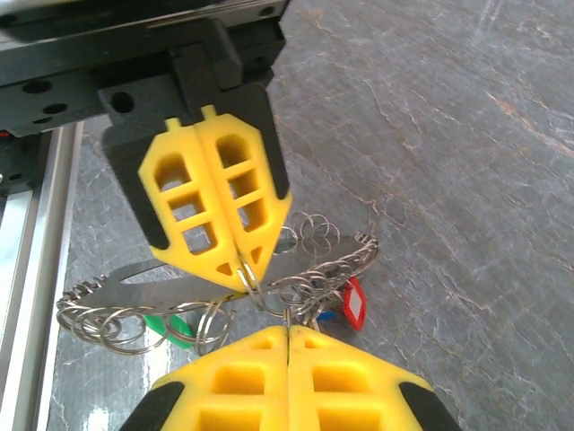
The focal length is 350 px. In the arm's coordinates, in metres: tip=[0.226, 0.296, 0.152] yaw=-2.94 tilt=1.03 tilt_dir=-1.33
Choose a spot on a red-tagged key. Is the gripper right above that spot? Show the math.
Red-tagged key: pixel (355, 301)
Where the gripper would land: (307, 396)
Error right in the image ≈ 0.030 m
Error up in the image ≈ 0.048 m
Image right, in the arm's axes = (cos(yaw), sin(yaw)) = (cos(-2.94), sin(-2.94)) = (-0.980, -0.200)
Image up, in the arm's axes = (-sin(yaw), cos(yaw)) = (0.200, -0.980)
Move = error right × image right + error up × image up = 0.030 × (-0.980, -0.200) + 0.048 × (0.200, -0.980) = (-0.020, -0.053) m
New position = tip + move = (0.226, 0.296) + (-0.020, -0.053) = (0.206, 0.243) m
Length of the move = √((-0.020)² + (-0.053)²) = 0.057 m
Lined up (within 0.02 m)? 0.057 ≥ 0.02, so no
